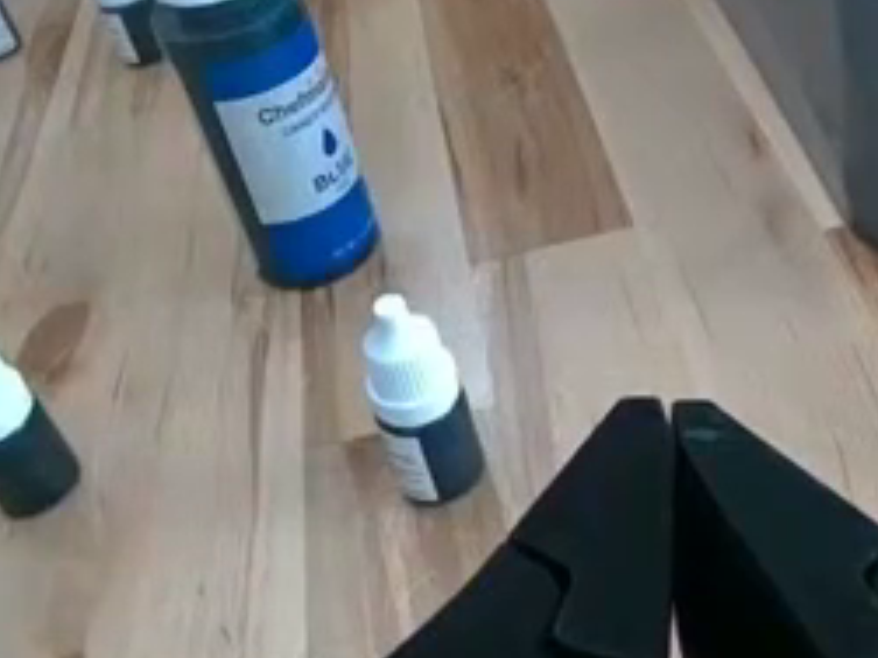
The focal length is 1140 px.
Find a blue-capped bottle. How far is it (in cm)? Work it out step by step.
Location: (257, 85)
Endpoints: (176, 70), (308, 14)
Apparent span = sqrt((308 - 176)^2 + (70 - 14)^2) = 143 px
Physical span: about 3.2 cm
Depth = focal length * physical span / apparent span = 1140 * 3.2 / 143 = 25.5 cm
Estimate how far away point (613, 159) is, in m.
0.32
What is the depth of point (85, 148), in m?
0.36
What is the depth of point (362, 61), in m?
0.38
